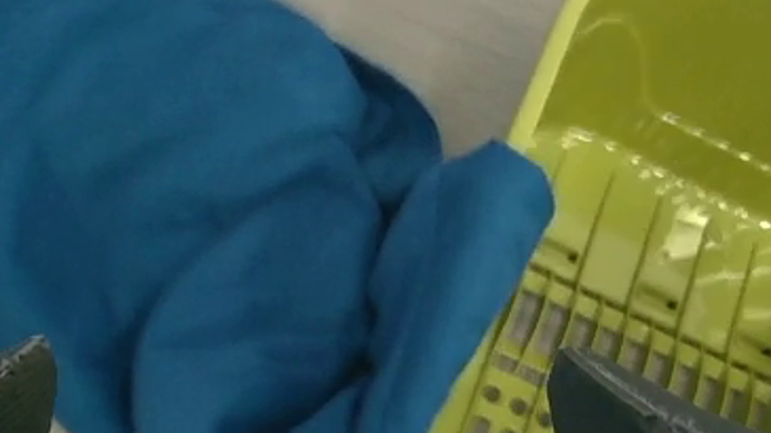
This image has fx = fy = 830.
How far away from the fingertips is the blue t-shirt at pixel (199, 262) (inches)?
10.5 inches
